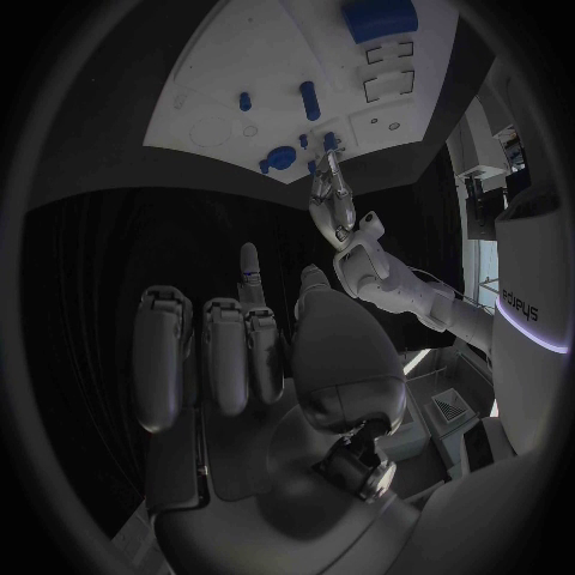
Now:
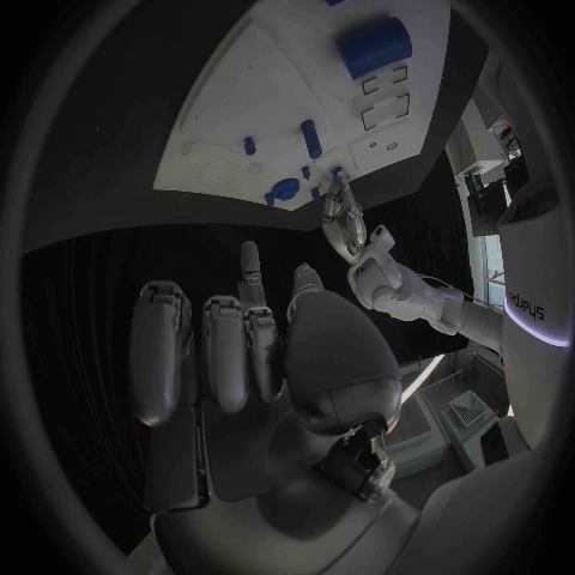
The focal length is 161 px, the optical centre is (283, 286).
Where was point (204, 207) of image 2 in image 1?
[195, 170]
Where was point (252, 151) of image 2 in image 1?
[246, 107]
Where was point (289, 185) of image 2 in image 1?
[285, 153]
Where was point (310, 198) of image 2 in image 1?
[307, 171]
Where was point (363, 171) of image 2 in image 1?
[362, 150]
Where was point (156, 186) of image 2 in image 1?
[147, 142]
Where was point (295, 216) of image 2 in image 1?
[289, 190]
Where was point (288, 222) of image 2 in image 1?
[282, 196]
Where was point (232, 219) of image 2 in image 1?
[225, 187]
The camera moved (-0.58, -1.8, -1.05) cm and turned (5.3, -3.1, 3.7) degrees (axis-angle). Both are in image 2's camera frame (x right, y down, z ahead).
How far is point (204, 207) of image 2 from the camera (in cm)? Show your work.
Same point in image 1: (195, 170)
Lens distortion: too large to triangulate
Depth ≈ 30.6 cm
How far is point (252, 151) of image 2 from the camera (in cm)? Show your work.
Same point in image 1: (246, 107)
Lens distortion: too large to triangulate
Depth ≈ 16.0 cm
